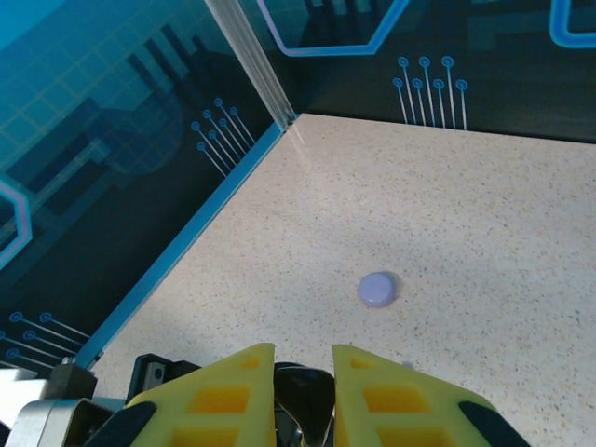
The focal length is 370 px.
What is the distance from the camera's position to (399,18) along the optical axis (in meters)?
0.534

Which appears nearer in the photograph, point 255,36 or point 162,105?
point 162,105

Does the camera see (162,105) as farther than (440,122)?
Yes

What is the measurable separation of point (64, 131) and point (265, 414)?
669 mm

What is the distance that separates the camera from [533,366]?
380 mm

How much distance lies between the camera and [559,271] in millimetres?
424

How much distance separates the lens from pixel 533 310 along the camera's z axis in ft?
1.351

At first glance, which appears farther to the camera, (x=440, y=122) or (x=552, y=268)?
(x=440, y=122)

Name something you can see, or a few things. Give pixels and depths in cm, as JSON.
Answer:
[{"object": "black earbud", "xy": [303, 406], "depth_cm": 8.9}, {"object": "tabletop", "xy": [466, 206], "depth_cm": 52.7}]

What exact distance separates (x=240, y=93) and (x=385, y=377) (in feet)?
2.673

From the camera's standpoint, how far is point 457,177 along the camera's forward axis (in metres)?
0.564

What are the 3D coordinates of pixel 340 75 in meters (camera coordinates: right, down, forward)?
(0.079, -0.291, 0.698)

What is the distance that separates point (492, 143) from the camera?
1.887 ft

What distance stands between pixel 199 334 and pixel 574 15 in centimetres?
65.2

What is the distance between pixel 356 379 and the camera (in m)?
0.071

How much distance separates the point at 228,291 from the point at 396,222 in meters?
0.297

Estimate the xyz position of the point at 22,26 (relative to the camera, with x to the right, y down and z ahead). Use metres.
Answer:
(-0.393, -0.285, 0.514)

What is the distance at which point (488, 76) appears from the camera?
524mm
